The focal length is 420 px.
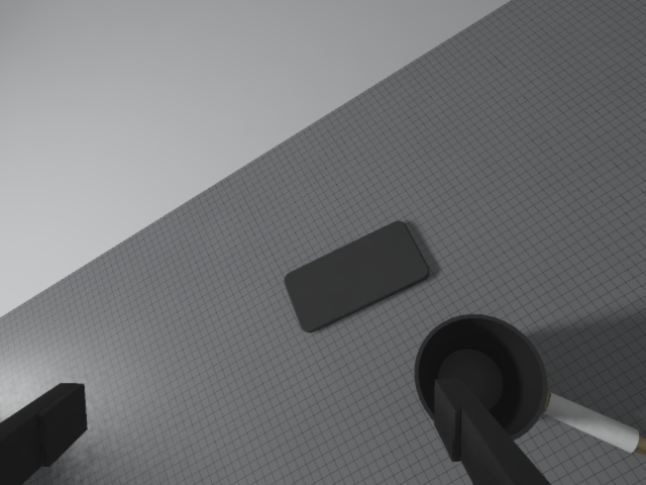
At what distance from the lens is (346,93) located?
60.32 inches

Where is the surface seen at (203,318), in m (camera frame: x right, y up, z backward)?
(-0.135, -0.086, -0.481)

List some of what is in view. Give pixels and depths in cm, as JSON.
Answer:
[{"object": "phone", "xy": [355, 276], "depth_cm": 44.2}, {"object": "marker", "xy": [595, 423], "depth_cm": 34.0}, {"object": "cup", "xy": [486, 369], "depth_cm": 38.7}]

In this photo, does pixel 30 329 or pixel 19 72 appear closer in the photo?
pixel 30 329

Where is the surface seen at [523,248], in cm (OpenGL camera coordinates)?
(19.7, -0.5, -41.7)

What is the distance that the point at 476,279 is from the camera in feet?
1.37

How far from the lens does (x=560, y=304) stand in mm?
392

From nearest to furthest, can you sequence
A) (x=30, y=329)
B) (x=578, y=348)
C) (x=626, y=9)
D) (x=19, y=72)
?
1. (x=578, y=348)
2. (x=626, y=9)
3. (x=30, y=329)
4. (x=19, y=72)

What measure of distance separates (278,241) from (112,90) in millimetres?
1755

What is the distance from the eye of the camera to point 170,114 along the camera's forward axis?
1723 millimetres

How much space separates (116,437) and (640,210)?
0.58 metres

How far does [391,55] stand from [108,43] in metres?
1.34

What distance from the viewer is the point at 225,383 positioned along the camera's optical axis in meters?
0.45

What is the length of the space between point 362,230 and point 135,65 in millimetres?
1826

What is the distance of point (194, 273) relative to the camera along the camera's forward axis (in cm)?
50.3

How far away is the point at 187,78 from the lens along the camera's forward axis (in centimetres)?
176.6

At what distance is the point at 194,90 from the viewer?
1732 mm

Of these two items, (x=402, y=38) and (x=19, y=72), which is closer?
(x=402, y=38)
